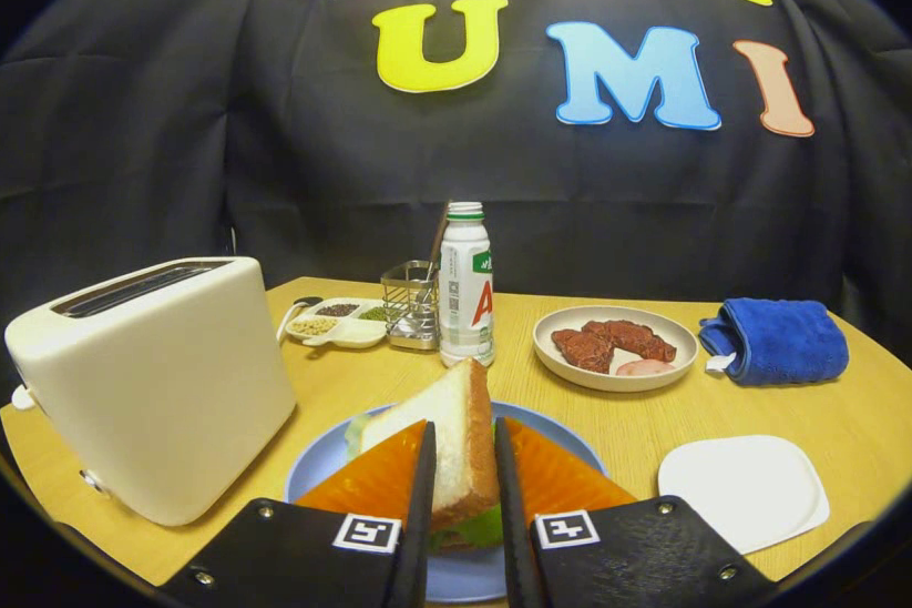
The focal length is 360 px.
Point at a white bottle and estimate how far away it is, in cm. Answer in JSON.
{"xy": [463, 277], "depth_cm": 37.2}
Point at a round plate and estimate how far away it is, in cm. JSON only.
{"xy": [576, 316], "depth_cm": 49.2}
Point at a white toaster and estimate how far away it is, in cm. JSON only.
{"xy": [202, 385], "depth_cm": 17.0}
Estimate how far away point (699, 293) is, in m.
0.614
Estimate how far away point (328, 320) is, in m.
0.503
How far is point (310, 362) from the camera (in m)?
0.405
